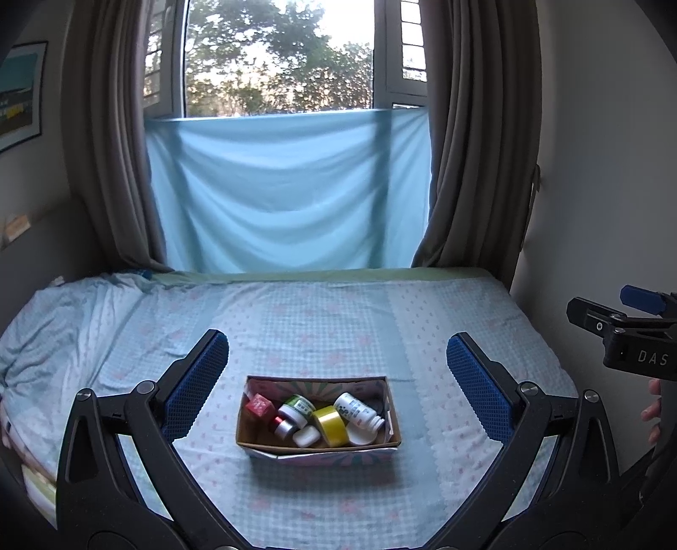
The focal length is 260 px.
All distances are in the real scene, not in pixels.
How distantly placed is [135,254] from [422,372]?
1.195m

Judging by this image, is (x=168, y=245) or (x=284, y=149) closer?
(x=284, y=149)

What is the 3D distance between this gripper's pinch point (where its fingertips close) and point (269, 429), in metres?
0.469

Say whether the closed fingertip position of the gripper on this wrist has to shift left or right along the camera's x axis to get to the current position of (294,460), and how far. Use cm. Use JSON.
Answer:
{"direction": "left", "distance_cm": 8.5}

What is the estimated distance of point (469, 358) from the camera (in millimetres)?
93

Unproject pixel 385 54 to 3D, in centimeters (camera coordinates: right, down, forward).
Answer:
(18.4, -81.3, 79.1)

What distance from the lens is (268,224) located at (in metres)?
1.122

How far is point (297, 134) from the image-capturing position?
94.2 centimetres

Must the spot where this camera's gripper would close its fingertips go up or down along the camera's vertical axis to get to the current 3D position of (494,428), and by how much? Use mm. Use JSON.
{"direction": "down", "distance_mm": 26}

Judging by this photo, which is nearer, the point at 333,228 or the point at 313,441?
the point at 313,441

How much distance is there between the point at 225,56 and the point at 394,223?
1074 mm

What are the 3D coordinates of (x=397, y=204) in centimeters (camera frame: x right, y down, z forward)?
(25.5, -24.0, 111.1)

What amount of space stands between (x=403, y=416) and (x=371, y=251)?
815 mm

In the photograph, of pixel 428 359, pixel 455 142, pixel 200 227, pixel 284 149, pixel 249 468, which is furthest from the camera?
pixel 200 227

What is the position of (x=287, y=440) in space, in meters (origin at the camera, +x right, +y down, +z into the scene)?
(-0.111, 0.393, 0.457)

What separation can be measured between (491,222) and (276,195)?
92.5cm

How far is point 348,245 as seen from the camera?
1196 millimetres

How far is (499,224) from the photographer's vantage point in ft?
3.162

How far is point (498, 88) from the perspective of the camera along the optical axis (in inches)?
25.64

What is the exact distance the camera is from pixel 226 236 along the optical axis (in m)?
1.135

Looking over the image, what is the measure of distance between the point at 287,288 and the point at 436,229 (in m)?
0.607

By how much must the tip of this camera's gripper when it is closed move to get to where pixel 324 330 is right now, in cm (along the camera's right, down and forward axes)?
(-4.3, 17.5, 62.0)

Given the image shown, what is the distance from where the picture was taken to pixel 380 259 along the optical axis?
124.7 centimetres

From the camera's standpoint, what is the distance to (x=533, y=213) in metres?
0.859

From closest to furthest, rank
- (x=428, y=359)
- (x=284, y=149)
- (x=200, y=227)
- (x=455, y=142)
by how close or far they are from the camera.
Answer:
(x=428, y=359)
(x=455, y=142)
(x=284, y=149)
(x=200, y=227)

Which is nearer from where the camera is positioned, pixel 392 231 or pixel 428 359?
pixel 428 359

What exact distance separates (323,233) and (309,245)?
0.088 m
